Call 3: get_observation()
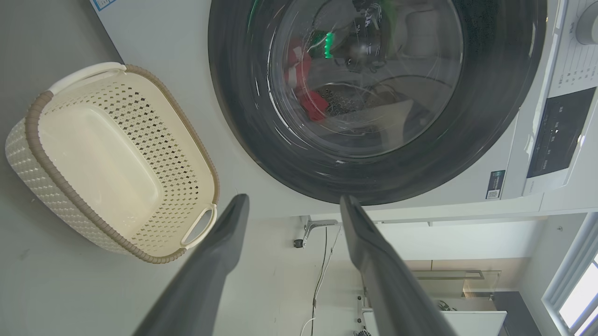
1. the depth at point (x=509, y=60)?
0.282 m
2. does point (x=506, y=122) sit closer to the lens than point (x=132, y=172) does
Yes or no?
yes
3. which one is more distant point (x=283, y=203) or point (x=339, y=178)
point (x=283, y=203)
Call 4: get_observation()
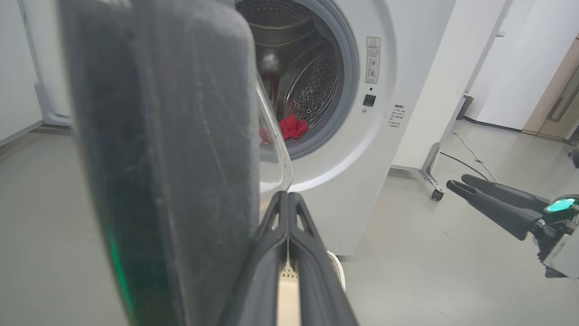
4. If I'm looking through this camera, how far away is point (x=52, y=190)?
0.701 m
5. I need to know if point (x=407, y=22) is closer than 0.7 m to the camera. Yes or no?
yes
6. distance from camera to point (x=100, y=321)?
0.443 m
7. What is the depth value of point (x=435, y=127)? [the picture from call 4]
1.099 m
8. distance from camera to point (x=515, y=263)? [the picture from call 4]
0.805 m
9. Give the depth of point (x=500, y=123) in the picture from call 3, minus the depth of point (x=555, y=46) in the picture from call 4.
-2.050 m
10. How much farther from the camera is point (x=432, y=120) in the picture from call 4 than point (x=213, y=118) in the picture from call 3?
0.635 m
